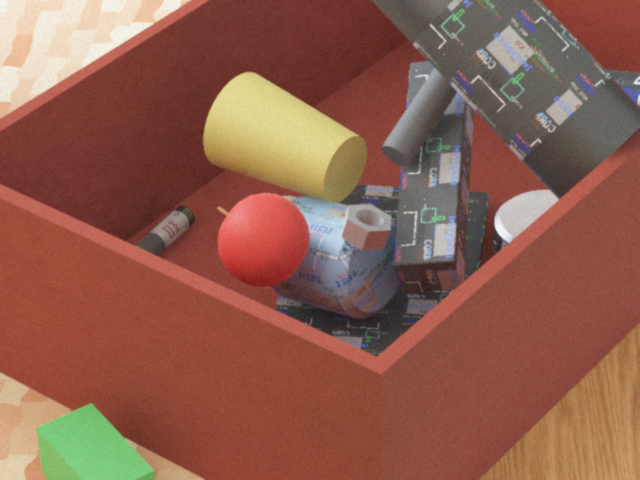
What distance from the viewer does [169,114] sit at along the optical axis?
1672mm

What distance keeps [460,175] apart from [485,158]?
219 millimetres

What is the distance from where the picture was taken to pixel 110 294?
141.7cm

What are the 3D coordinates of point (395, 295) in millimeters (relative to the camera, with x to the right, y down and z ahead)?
(58, 43, 1595)

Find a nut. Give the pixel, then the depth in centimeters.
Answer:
[366,227], 148.3 centimeters

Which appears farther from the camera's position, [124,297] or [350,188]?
[350,188]

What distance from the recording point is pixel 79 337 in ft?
4.812

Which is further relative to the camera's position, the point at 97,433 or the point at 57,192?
the point at 57,192

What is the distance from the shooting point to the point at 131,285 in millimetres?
1396

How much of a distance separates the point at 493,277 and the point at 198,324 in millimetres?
196

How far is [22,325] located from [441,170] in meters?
0.330

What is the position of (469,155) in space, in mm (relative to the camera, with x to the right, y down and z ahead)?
(115, -65, 1596)

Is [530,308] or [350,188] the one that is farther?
[350,188]

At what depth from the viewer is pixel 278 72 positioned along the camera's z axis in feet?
5.829

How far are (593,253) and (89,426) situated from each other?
1.225ft

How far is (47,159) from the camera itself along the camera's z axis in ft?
5.143

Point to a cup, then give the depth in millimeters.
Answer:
[282,140], 1543 millimeters

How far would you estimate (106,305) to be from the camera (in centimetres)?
142.6

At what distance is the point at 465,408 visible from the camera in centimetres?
139.0
